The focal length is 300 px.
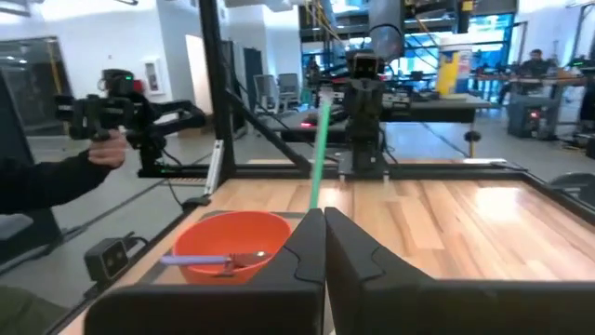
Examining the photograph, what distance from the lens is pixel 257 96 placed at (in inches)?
219.08

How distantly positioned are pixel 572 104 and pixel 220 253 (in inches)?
229.72

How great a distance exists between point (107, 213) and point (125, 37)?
10.355ft

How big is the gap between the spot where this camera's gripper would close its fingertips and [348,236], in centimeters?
2.9

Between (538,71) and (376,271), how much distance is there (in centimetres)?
598.1

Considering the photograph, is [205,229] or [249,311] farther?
[205,229]

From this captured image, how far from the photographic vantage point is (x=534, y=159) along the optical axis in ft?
12.126

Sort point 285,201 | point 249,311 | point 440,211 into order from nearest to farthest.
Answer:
point 249,311 < point 440,211 < point 285,201

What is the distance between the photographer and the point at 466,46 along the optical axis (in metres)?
1.014

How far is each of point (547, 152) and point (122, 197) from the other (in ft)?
17.490

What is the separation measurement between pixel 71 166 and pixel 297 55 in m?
5.284

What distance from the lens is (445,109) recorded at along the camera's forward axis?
39.06 inches

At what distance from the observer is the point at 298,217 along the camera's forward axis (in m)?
0.584

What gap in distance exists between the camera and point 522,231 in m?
0.493

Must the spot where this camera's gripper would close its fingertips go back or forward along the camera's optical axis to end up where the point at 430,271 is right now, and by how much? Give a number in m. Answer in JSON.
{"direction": "forward", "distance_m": 0.299}

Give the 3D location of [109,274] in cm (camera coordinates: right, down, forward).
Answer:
(-25.7, 14.4, 40.9)

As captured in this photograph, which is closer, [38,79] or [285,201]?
[285,201]

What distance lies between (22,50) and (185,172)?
5.050 metres

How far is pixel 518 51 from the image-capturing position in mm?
4672

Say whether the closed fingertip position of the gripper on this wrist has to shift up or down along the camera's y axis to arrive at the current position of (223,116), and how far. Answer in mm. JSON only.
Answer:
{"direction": "up", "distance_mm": 156}

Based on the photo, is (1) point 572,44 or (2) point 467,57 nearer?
(2) point 467,57

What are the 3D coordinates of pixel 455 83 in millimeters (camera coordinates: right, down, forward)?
(559, -304, 1049)

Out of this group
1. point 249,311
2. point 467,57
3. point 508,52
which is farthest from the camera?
point 508,52

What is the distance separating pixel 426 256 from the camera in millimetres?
441

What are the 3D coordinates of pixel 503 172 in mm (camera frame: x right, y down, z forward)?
(500, 7, 718)

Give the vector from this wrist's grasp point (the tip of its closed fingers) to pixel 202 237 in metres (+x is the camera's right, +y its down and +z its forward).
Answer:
(-0.142, 0.077, 0.312)

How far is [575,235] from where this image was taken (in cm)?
47.0
